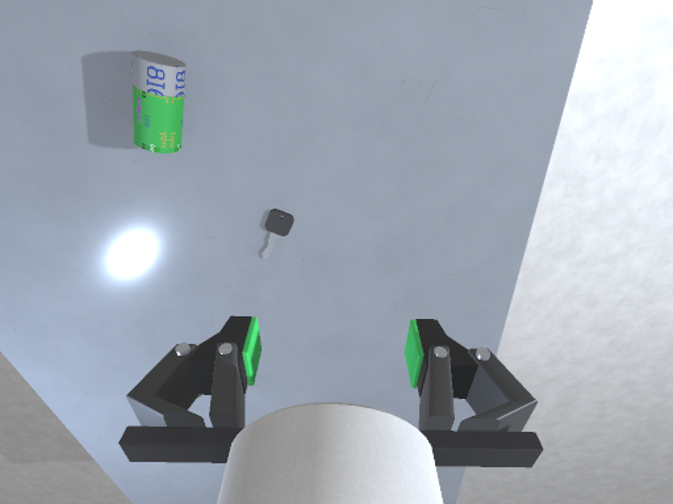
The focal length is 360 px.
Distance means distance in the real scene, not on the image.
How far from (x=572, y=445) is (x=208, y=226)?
2.25 metres

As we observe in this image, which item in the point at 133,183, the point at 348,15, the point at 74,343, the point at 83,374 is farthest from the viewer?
the point at 83,374

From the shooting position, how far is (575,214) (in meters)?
1.10

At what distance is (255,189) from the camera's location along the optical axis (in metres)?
0.32

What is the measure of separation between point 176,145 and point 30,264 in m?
0.22

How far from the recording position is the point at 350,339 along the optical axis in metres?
0.42

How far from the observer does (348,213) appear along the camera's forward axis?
0.33 m

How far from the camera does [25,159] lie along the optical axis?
300 millimetres

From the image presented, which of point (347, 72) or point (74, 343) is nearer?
point (347, 72)

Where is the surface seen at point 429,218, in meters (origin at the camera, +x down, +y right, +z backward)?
(-0.031, 0.086, -0.333)

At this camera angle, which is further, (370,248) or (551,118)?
(370,248)

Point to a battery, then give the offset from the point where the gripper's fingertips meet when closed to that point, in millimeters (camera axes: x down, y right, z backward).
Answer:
(158,101), offset (-136, -120, -96)

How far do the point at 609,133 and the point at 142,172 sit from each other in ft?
3.73

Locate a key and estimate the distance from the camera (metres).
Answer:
(276,227), 0.334 metres

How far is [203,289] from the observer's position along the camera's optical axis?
37.9 cm

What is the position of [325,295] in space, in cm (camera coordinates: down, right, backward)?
(4.7, -1.2, -38.5)

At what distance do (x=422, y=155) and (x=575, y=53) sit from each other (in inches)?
4.90

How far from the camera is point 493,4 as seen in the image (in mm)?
243

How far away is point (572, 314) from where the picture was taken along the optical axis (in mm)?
1333
